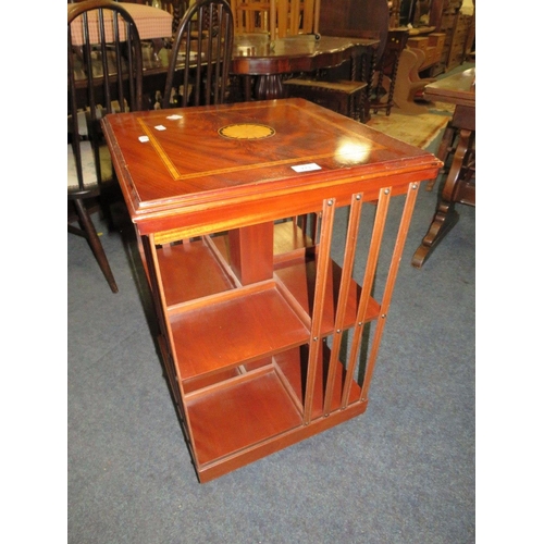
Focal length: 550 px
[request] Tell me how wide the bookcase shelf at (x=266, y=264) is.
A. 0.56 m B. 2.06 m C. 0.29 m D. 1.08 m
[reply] A. 0.56 m
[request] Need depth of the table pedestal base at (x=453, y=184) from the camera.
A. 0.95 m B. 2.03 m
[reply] B. 2.03 m
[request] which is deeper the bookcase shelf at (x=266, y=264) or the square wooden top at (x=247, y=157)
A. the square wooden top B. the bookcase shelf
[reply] B. the bookcase shelf
